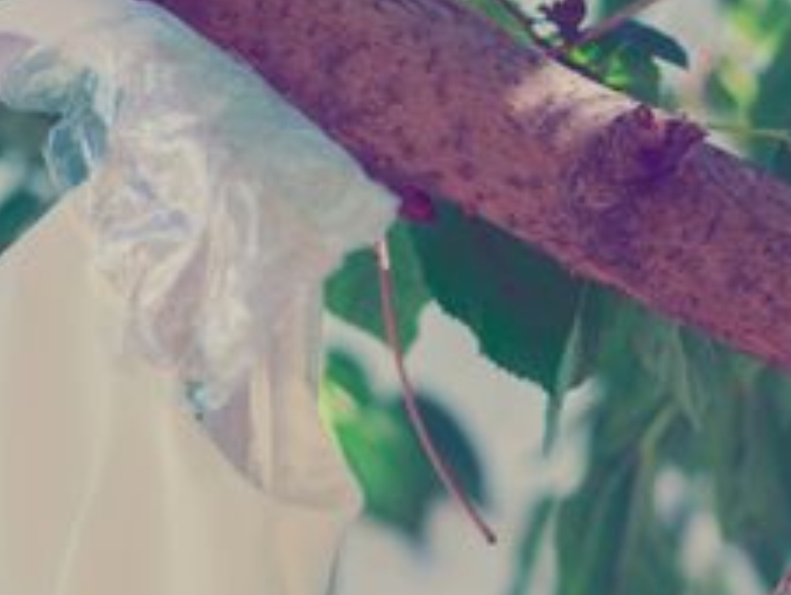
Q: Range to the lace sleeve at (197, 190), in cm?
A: 141.9 cm.
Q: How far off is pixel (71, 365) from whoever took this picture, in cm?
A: Around 148.1 cm.
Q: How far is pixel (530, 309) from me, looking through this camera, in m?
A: Its depth is about 1.661 m.
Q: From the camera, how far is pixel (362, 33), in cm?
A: It's 154.6 cm away.
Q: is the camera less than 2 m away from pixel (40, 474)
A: yep
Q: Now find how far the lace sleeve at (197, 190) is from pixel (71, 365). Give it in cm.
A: About 9.4 cm.
